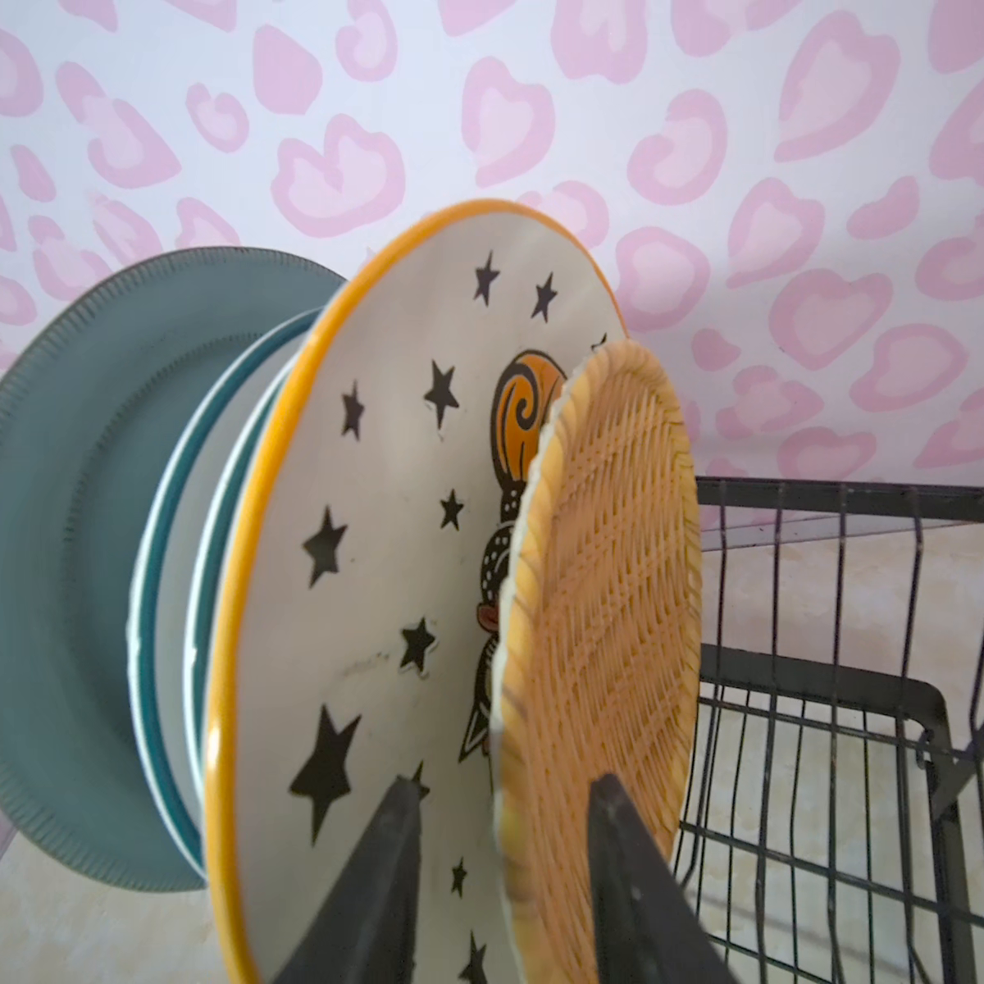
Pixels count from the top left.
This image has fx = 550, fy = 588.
**Question:** Based on the photo, which is farther from the gripper's fingertips: the star plate seen at [363, 554] or the teal-grey plate seen at [56, 554]?
A) the star plate B) the teal-grey plate
**Answer:** B

**Question:** i'm wondering: would 20 centimetres forward leave the fingertips short of the orange woven plate seen at [617, 554]?
A) Yes B) No
**Answer:** B

**Question:** hey, in this photo is the orange woven plate seen at [617, 554] on the left or right side of the star plate seen at [363, 554]?
A) right B) left
**Answer:** A

